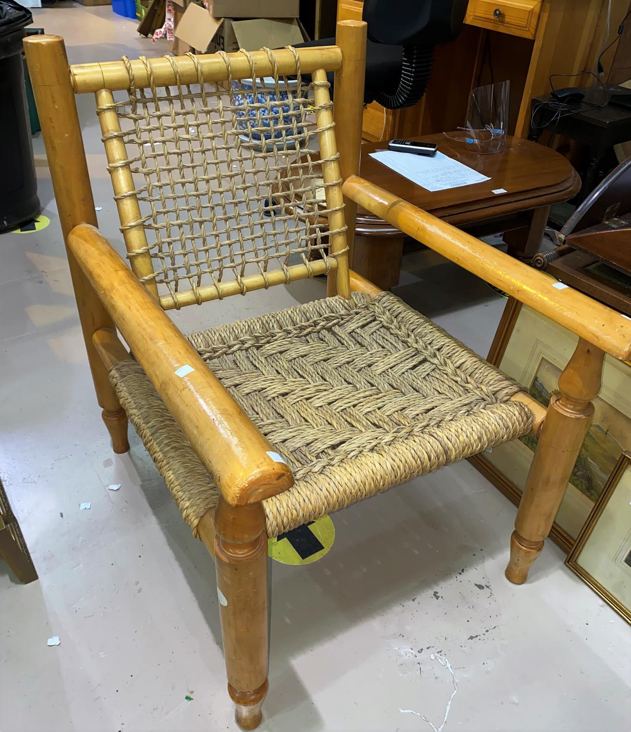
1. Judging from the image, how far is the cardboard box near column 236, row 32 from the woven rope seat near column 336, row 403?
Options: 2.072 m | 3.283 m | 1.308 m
2.072 m
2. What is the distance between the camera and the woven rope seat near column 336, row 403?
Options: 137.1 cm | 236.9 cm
137.1 cm
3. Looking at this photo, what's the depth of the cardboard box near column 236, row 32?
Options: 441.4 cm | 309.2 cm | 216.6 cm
309.2 cm
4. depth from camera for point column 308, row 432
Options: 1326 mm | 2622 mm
1326 mm
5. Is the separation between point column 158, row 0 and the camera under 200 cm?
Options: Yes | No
No
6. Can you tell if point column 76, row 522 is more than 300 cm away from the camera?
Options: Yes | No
No
